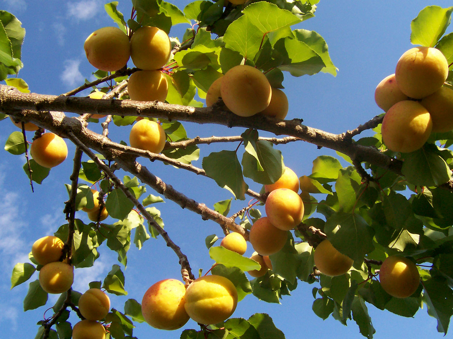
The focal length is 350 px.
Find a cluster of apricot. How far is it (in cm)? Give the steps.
Location: (415, 99)
Edge pixels: (402, 152), (429, 47)
Apparent size = sqrt((429 - 402)^2 + (152 - 47)^2) = 108 px
Real size: about 9.5 cm
Distance = focal length * real size / apparent size = 350 * 9.5 / 108 = 30.8 cm
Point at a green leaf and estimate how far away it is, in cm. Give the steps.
Location: (232, 259)
Edge pixels: (209, 251), (260, 268)
Apparent size = sqrt((260 - 209)^2 + (268 - 251)^2) = 54 px
Real size: about 4.8 cm
Distance = focal length * real size / apparent size = 350 * 4.8 / 54 = 31.1 cm
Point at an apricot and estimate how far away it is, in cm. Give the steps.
Location: (210, 299)
Edge pixels: (185, 308), (236, 290)
Apparent size = sqrt((236 - 185)^2 + (308 - 290)^2) = 54 px
Real size: about 4.6 cm
Distance = focal length * real size / apparent size = 350 * 4.6 / 54 = 29.8 cm
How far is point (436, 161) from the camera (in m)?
0.32
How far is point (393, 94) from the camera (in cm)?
34.3
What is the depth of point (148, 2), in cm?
36.8
